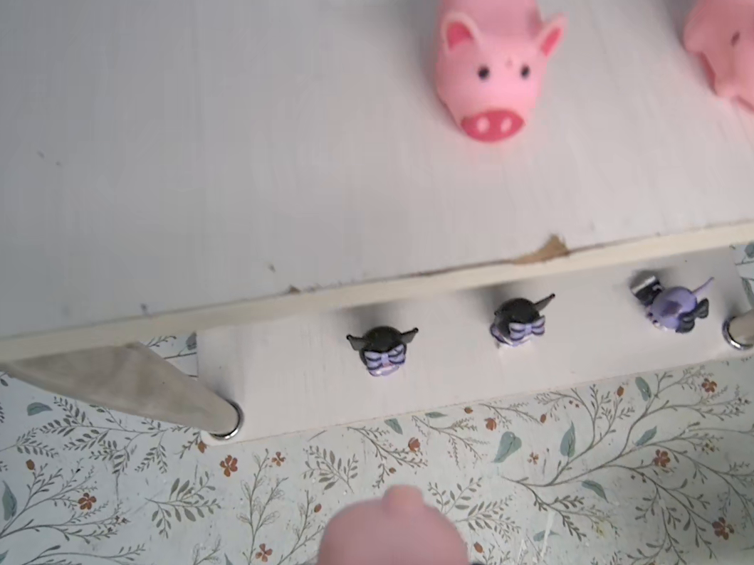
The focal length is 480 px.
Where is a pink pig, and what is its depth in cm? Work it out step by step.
Position in the image: (498, 44)
Opposite edges: (439, 23), (545, 66)
Apparent size = √((545 − 439)² + (66 − 23)²) = 114 px
True size ≈ 3.1 cm
Distance from the camera = focal length × true size ÷ apparent size = 480 × 3.1 ÷ 114 = 13.1 cm
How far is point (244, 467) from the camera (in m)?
0.448
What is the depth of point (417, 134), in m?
0.147
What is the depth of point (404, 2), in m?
0.163
